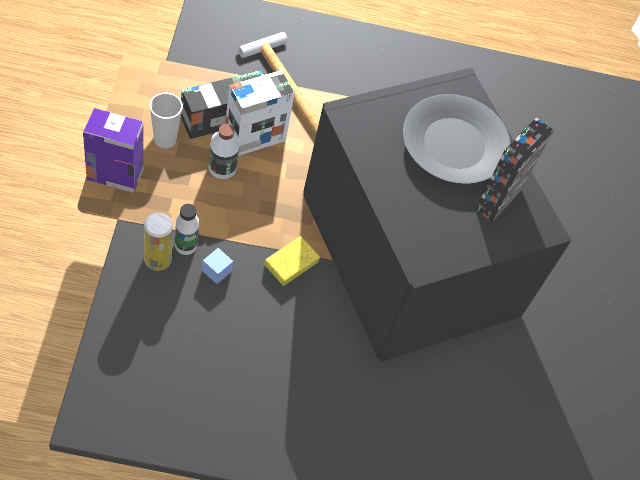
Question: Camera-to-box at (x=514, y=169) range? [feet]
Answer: Maybe 5.8 feet.

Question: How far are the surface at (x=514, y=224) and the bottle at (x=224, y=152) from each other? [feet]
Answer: 2.0 feet

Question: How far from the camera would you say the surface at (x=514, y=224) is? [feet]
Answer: 6.2 feet.

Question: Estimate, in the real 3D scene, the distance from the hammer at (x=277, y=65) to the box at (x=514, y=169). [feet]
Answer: ~2.5 feet

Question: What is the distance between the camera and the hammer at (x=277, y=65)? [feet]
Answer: Looks like 7.8 feet.

